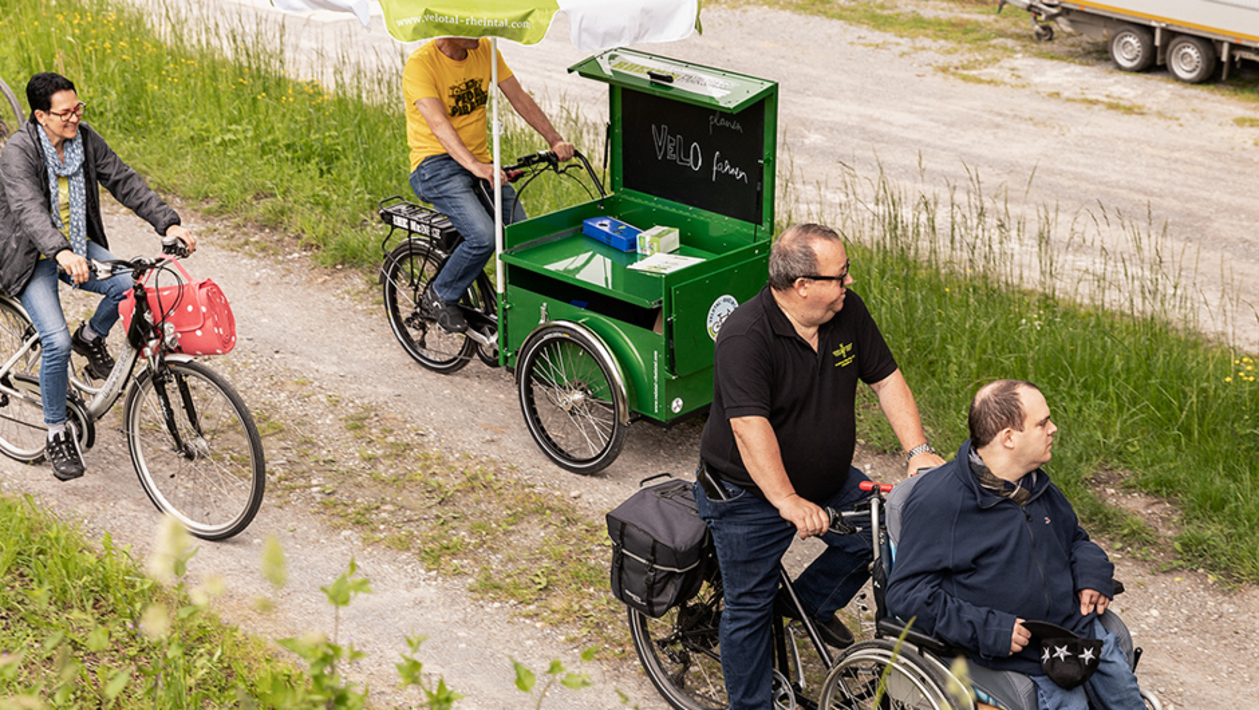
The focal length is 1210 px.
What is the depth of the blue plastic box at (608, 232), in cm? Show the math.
Edge pixels: (583, 220), (636, 243)
Actual size: about 32.8 cm
Size in the image = sqrt((636 - 583)^2 + (243 - 220)^2) = 58 px
Depth = focal length * actual size / size in the image = 1210 * 32.8 / 58 = 684.3 cm
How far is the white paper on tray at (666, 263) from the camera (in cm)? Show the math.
Edge pixels: (627, 267), (705, 259)
Actual size: about 41.5 cm
Size in the image = sqrt((705 - 627)^2 + (267 - 259)^2) = 78 px
Depth = focal length * actual size / size in the image = 1210 * 41.5 / 78 = 643.8 cm
